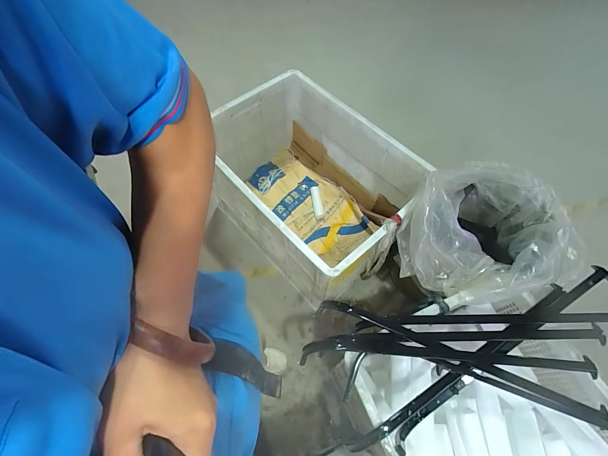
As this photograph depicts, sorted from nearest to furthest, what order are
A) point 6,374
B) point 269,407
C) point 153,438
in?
point 6,374 → point 153,438 → point 269,407

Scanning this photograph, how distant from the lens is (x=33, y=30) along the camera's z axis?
0.473 ft

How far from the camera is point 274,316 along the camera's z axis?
1.291 m

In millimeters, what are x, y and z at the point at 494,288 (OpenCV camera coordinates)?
(537, 171, 870)

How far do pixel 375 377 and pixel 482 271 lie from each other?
18.69 inches

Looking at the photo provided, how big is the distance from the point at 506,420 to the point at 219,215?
1394 millimetres

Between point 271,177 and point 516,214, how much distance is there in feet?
3.620

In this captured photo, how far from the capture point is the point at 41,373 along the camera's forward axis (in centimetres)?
13.1

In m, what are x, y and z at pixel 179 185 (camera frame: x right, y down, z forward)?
(-0.101, -0.034, 0.249)

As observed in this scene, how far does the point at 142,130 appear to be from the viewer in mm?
238

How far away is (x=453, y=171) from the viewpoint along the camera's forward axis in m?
0.998

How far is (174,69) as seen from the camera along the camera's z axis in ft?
0.789

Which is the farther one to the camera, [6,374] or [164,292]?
[164,292]

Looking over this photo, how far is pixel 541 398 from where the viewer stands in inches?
28.78

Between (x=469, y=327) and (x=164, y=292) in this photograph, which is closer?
(x=164, y=292)

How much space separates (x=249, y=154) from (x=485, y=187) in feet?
3.141

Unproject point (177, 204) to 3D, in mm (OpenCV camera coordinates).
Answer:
(-101, -19, 246)

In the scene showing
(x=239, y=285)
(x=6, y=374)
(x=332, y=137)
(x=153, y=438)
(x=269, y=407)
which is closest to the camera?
(x=6, y=374)

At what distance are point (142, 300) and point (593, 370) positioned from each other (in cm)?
105.0

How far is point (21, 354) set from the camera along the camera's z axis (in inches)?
4.91

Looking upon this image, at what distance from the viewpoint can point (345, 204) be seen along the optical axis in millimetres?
1580

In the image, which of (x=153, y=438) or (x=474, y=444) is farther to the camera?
(x=474, y=444)

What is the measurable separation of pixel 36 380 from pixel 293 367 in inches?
49.23
